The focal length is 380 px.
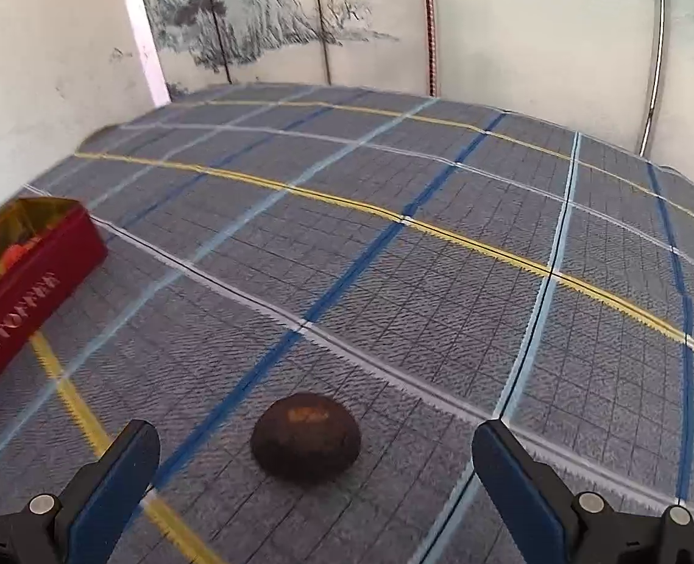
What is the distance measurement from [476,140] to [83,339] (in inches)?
15.56

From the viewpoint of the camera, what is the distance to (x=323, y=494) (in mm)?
125

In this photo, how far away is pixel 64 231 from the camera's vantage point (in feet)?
0.694

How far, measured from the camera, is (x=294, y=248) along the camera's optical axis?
238 mm

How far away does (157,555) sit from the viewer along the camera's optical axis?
10.2cm

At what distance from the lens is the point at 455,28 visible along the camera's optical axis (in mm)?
663

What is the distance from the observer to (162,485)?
12.5cm

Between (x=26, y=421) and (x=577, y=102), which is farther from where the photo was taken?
(x=577, y=102)

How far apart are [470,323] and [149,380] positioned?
166 mm

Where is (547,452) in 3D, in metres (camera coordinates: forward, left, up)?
(0.128, -0.085, -0.068)

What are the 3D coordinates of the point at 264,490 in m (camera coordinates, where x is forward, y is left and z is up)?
(0.126, 0.031, -0.080)

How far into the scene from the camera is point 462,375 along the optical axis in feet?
0.527

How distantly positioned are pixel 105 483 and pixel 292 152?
0.344 metres

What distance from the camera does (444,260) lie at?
0.220 m

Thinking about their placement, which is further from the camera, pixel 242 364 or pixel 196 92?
pixel 196 92

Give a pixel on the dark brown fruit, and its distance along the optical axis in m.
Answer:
[306,438], 0.117 m

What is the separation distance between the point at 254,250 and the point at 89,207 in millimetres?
244

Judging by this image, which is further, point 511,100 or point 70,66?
point 70,66
